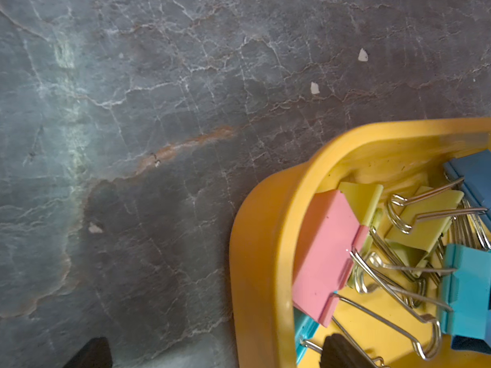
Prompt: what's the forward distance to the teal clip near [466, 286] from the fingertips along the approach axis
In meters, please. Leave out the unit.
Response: 0.067

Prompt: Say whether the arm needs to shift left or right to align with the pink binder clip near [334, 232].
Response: right

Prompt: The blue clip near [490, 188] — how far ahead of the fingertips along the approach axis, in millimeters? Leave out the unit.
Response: 93

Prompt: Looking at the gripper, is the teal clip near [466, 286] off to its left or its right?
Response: right

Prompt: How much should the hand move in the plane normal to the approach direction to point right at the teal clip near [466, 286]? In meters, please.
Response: right by 0.159, down by 0.039

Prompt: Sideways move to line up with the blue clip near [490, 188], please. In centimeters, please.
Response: right by 17.4

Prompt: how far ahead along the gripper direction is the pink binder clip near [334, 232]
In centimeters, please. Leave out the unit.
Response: 4.5

